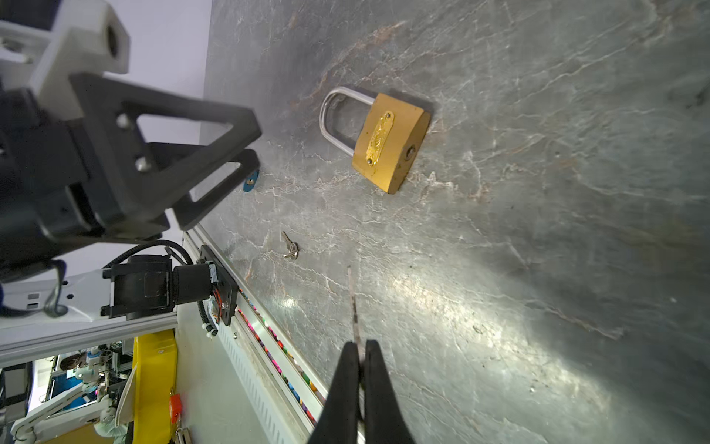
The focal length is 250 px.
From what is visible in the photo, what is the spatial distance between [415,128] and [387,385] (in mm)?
137

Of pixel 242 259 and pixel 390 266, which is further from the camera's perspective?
pixel 242 259

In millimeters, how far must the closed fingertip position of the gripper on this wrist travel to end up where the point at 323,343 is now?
168

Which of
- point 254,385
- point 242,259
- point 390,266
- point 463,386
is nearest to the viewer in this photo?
point 463,386

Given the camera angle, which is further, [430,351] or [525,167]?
[430,351]

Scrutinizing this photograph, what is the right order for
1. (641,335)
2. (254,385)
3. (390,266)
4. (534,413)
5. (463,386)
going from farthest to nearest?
(254,385)
(390,266)
(463,386)
(534,413)
(641,335)

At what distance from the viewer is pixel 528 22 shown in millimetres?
131

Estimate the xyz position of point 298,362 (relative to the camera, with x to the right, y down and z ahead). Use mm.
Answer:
(-68, 154, 276)

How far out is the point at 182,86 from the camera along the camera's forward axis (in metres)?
0.59

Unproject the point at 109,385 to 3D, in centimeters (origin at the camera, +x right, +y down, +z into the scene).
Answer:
(-99.7, 63.9, 99.2)

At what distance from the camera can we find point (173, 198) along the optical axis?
0.13 meters

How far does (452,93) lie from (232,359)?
0.47 metres

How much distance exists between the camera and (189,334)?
1.996 ft

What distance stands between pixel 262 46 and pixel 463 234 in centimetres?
38.1

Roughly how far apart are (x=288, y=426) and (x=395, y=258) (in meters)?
0.25

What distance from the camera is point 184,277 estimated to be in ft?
1.36

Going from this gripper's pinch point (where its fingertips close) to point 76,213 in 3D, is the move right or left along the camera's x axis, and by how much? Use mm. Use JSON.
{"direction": "left", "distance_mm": 125}

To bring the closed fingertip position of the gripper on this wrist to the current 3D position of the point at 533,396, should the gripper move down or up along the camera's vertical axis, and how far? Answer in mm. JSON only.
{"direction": "down", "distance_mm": 35}

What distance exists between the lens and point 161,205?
0.404 feet

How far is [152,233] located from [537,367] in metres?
0.22

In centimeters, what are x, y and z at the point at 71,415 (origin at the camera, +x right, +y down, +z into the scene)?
(-105.2, 68.8, 91.0)

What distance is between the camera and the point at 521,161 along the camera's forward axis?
13.1cm

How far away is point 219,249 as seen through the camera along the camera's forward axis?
0.48 m

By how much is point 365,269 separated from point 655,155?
0.555 feet

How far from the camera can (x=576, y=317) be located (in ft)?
0.37

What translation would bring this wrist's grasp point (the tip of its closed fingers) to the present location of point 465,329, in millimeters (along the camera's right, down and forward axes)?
(64, 14, 55)

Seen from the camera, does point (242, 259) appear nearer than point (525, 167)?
No
